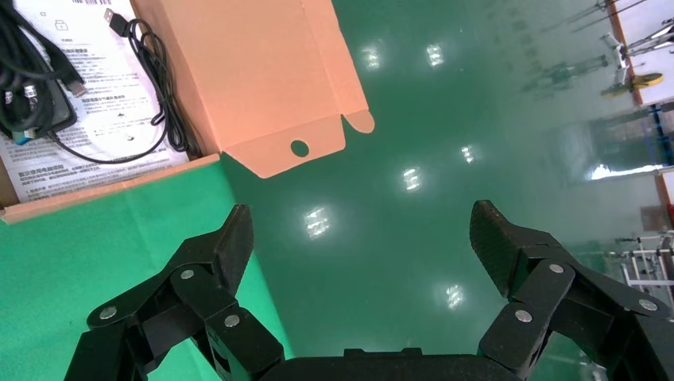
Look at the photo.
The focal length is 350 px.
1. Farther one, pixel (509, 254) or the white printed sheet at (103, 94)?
the white printed sheet at (103, 94)
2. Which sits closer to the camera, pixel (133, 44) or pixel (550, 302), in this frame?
pixel (550, 302)
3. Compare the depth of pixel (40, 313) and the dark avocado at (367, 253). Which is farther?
not in the image
